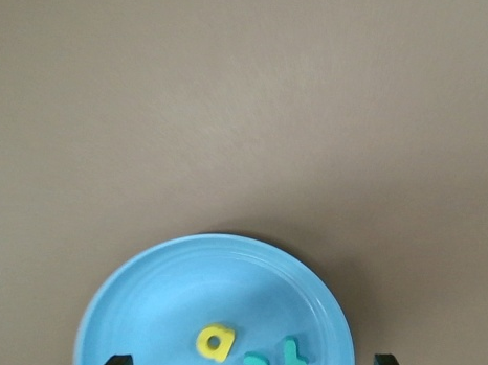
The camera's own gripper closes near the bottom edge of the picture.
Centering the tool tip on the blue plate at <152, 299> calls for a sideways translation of 0.084 meters left.
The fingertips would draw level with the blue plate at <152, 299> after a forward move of 0.133 meters.
